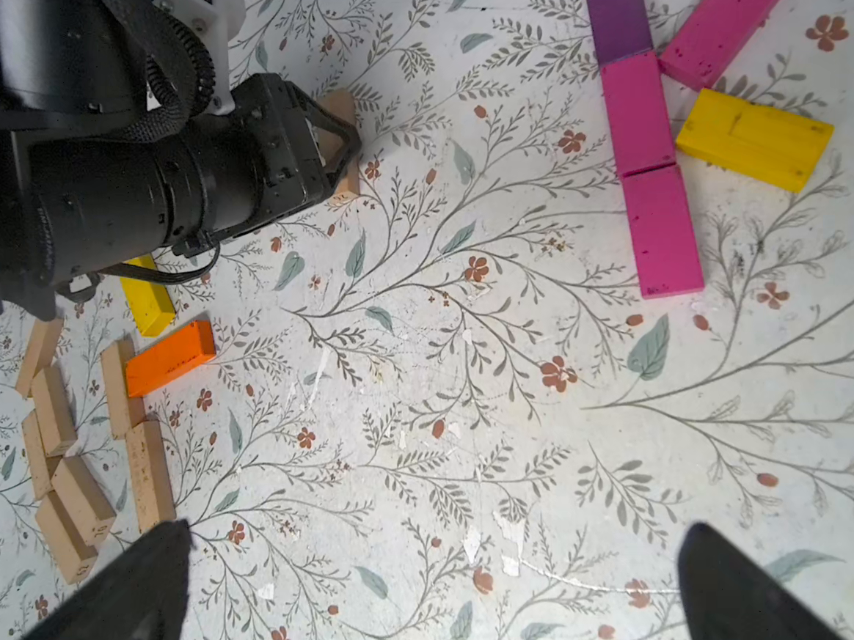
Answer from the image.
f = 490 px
What length does the slanted pink block at pixel [643, 140] have, in centimeters? Just the number. Answer: 6.1
Depth estimate for the slanted pink block at pixel [643, 140], please. (Unit: centimeters) Just the number. Answer: 26.3
